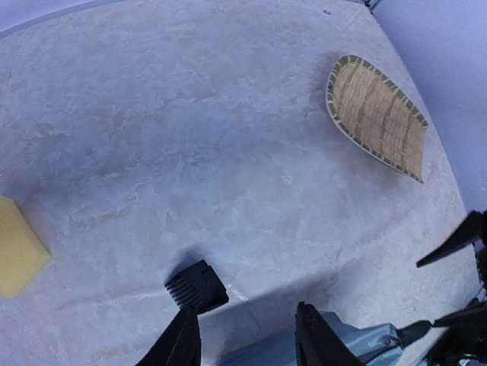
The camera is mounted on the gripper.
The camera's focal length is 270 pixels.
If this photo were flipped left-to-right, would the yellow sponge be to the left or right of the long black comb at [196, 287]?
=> right
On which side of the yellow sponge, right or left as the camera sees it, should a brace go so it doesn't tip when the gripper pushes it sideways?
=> left
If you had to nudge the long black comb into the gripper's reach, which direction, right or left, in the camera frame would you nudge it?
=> right
